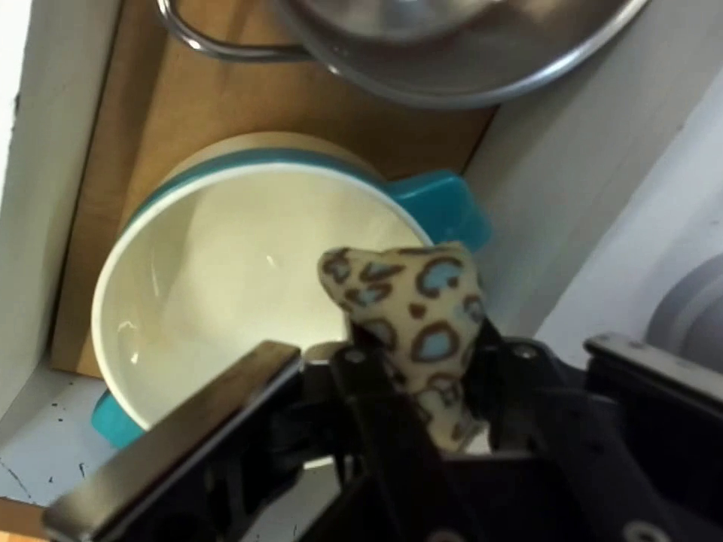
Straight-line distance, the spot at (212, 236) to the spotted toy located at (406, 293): 0.115 m.
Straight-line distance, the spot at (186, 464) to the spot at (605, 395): 0.089 m.
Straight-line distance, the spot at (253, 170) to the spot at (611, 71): 0.107 m.
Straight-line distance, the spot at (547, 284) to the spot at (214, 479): 0.114 m.
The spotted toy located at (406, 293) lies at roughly 0.140 m from the camera.
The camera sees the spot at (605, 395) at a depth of 0.124 m.
